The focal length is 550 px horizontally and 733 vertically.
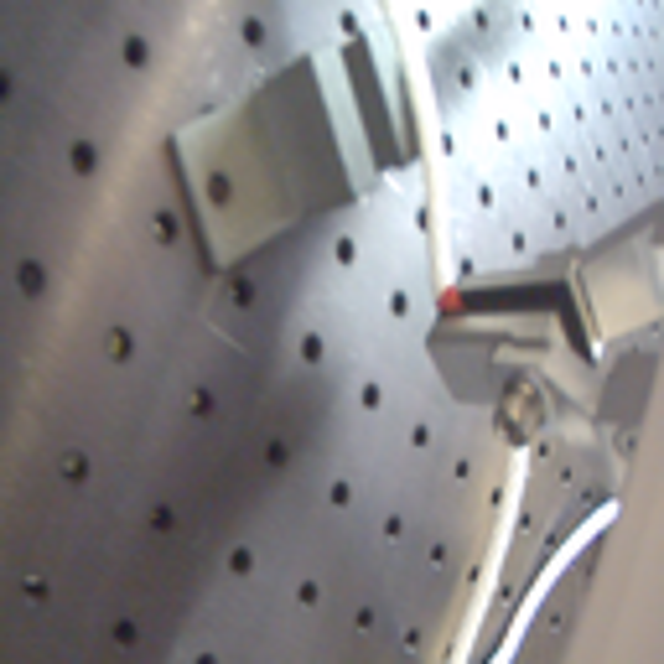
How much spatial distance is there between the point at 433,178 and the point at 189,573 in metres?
0.098

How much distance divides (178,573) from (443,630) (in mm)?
105

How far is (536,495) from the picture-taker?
222mm

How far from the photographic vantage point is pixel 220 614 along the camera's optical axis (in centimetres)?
13.7

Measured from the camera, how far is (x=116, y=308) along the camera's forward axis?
121 mm

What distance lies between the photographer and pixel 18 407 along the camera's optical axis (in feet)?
0.352

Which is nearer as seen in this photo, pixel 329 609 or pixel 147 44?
pixel 147 44

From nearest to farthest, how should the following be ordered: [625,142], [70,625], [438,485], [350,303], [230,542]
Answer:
1. [70,625]
2. [230,542]
3. [350,303]
4. [438,485]
5. [625,142]

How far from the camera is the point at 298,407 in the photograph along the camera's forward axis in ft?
0.495

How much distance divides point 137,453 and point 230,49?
0.269 feet

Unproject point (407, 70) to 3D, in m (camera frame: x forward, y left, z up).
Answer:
(0.131, -0.018, 0.051)

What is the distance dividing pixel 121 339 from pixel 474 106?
5.47 inches

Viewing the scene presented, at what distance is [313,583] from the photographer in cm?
15.6

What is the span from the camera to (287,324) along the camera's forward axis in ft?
0.487

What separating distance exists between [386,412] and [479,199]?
72 mm

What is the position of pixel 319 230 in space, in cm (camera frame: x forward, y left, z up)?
(15.4, 0.5, 2.2)

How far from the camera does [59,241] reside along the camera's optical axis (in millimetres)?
112

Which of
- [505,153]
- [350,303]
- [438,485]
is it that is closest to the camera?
[350,303]

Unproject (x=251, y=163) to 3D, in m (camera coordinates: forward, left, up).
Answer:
(0.137, 0.022, 0.034)

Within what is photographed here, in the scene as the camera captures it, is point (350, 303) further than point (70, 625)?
Yes

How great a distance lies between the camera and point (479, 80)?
19.6cm

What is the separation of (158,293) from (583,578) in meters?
0.235
